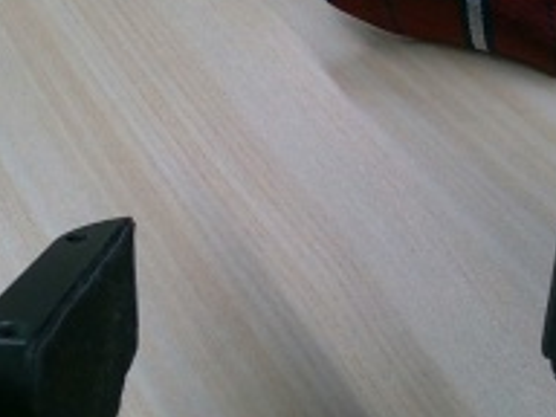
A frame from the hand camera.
How far off is the surface at (267, 317) from the surface at (456, 88)?
[a] 7.8 cm [b] 5.4 cm
[a]
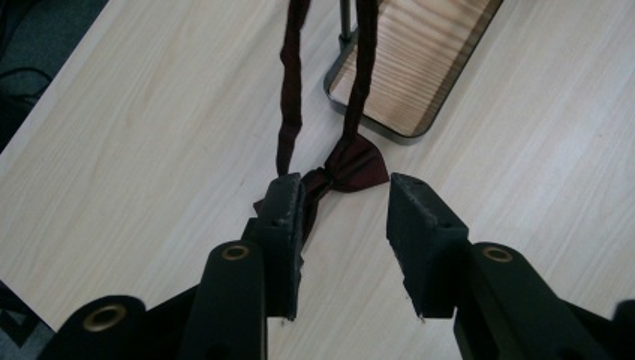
How far off is the surface at (375, 257) from the surface at (0, 98)?
[a] 301.1 cm [b] 151.0 cm
[b]
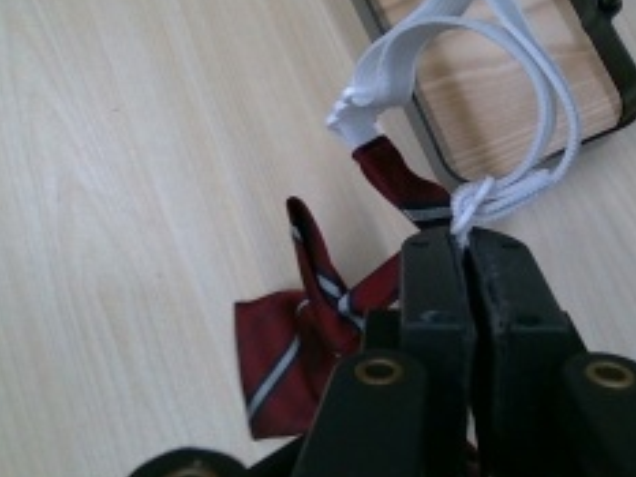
How far off is the surface at (563, 372) from the surface at (514, 462)?
[a] 2.9 cm [b] 10.9 cm [c] 5.6 cm [d] 1.5 cm
[d]
